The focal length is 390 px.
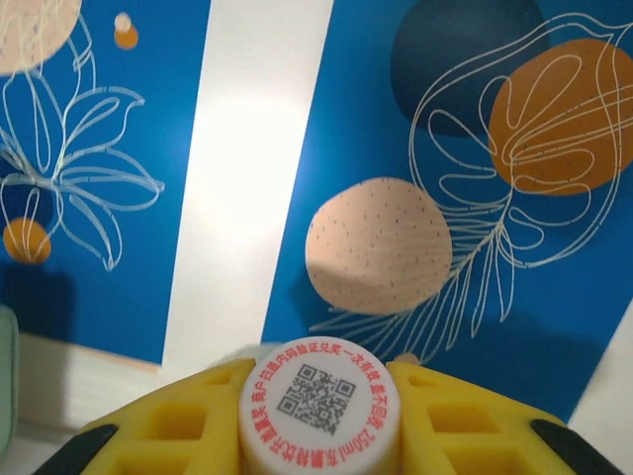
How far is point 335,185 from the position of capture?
0.44m

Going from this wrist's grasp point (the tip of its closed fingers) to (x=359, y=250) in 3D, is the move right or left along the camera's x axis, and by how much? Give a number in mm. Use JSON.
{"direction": "right", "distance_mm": 48}

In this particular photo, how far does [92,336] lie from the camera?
0.51m

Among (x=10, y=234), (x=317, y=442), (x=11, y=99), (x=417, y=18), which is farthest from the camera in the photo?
(x=10, y=234)

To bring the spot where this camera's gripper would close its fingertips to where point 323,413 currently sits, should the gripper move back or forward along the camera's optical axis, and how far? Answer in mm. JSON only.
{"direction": "back", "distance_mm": 23}

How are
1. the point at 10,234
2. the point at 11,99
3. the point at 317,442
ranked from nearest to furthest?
the point at 317,442, the point at 11,99, the point at 10,234

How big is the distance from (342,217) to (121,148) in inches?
10.42

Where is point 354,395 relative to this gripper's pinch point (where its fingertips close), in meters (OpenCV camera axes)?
(0.006, -0.005, -0.019)

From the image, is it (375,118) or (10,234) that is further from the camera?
(10,234)

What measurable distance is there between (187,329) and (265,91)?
0.31 metres

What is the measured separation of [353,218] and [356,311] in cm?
11.7

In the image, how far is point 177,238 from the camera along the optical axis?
467 mm

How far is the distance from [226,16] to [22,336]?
48.8 cm

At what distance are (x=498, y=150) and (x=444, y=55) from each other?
4.55 inches

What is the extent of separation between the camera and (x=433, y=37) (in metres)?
0.39

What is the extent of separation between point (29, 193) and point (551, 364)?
67.2 centimetres

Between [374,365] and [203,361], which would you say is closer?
[374,365]

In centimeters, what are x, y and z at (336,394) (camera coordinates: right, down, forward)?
(0.4, 3.0, 7.4)

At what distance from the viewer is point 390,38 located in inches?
15.53

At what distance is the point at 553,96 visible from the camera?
1.314 ft

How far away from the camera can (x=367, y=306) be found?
47.6 centimetres

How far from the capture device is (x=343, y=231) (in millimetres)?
452

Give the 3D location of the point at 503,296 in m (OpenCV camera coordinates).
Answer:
(0.223, 0.071, 0.462)

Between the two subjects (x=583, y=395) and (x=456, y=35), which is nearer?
(x=456, y=35)

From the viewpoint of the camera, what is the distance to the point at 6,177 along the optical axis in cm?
45.6

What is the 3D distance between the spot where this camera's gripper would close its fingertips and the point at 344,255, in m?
0.37

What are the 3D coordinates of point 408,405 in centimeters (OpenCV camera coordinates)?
(1.7, 3.1, 7.2)
